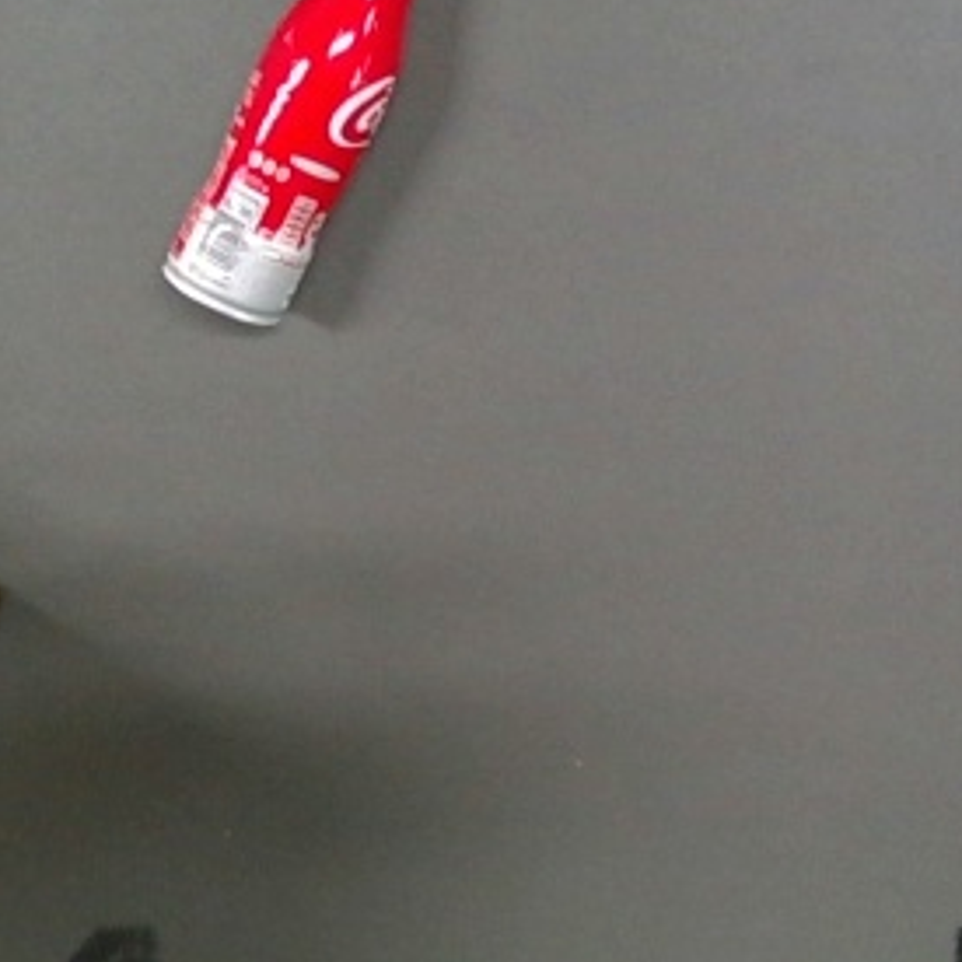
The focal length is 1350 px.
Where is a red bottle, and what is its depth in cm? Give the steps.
Location: (313, 106)
Opposite edges: (261, 66), (377, 124)
Size in pixels = sqrt((377 - 261)^2 + (124 - 66)^2) = 130 px
Actual size ≈ 4.9 cm
Distance = focal length * actual size / size in pixels = 1350 * 4.9 / 130 = 50.9 cm
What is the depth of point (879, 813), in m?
0.64
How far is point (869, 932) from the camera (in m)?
0.66
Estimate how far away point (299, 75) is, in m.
0.53
